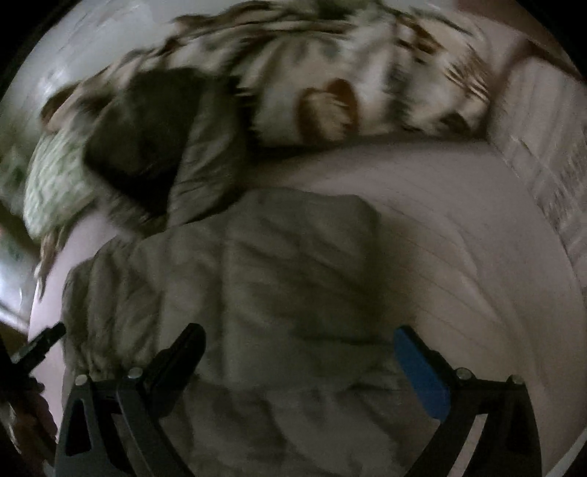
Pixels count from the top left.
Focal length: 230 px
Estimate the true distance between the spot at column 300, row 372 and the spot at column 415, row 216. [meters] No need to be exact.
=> They're about 0.24 meters apart.
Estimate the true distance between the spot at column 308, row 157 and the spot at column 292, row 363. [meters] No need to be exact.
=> They're about 0.32 meters apart.
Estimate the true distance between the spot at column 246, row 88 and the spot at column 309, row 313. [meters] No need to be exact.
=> They're about 0.36 meters apart.
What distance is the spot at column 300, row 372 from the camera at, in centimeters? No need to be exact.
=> The depth is 14 centimeters.
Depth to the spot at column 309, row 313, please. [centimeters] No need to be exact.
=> 16 centimeters.
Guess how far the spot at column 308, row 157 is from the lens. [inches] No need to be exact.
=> Approximately 14 inches.
